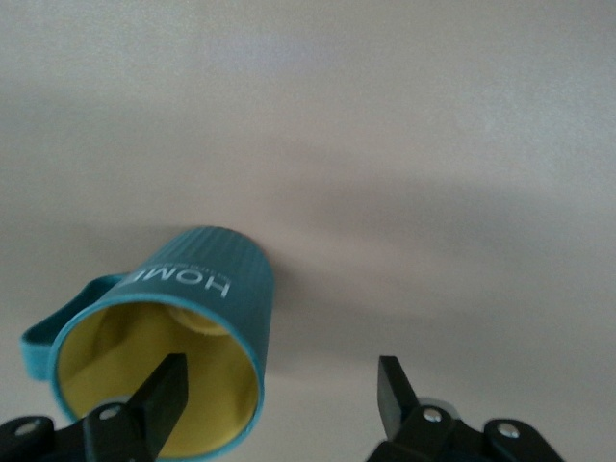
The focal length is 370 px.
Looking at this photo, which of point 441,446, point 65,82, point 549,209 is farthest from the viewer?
point 549,209

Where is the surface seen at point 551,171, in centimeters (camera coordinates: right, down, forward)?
(14.0, -3.5, 21.5)

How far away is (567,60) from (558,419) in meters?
0.24

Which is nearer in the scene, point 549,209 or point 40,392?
point 549,209

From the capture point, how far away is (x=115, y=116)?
0.20 meters

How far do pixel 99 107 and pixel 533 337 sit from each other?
0.30 m

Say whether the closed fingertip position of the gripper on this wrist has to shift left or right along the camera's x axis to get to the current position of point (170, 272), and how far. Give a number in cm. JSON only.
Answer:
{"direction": "left", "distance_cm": 4.8}

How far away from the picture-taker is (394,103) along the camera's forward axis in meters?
0.20

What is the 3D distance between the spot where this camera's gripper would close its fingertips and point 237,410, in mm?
33

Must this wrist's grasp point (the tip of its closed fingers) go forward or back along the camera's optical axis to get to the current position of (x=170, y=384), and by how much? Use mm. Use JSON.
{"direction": "back", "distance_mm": 27}

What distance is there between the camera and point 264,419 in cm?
26.8

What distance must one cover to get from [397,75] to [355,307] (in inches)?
5.52

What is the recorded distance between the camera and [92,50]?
0.20m

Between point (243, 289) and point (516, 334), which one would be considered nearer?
point (243, 289)

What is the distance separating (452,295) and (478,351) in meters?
0.05

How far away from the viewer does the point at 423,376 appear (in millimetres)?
257

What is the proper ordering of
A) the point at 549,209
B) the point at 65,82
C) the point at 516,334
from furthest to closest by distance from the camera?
the point at 516,334 > the point at 549,209 > the point at 65,82

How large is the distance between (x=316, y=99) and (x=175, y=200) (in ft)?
0.33

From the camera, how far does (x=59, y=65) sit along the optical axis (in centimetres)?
19.7

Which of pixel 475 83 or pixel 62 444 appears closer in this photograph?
pixel 62 444

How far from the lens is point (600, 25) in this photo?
0.19 metres

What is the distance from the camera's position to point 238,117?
0.20 m

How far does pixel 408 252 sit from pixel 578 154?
0.11 metres

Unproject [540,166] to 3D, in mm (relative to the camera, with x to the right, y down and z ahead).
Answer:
(133, -38, 213)

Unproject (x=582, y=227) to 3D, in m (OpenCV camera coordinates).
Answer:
(0.166, -0.003, 0.225)

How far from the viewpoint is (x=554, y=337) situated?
248 mm

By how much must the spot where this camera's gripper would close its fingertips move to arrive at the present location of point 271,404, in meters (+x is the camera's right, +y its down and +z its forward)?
(-0.017, 0.063, 0.100)
